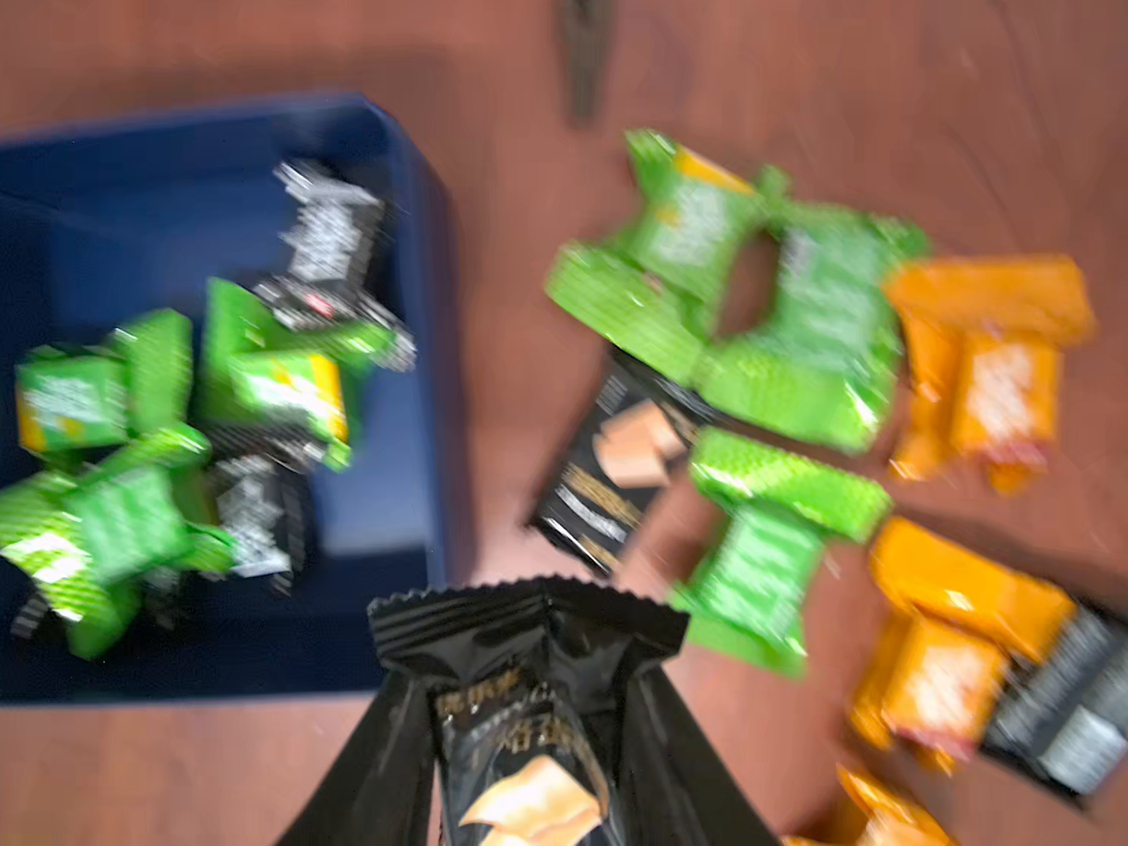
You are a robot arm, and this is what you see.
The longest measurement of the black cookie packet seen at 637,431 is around 8 centimeters.
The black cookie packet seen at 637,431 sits 20 centimeters from the camera.
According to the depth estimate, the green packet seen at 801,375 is 20 centimeters from the camera.
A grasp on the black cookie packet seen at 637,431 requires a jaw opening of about 4 centimeters.
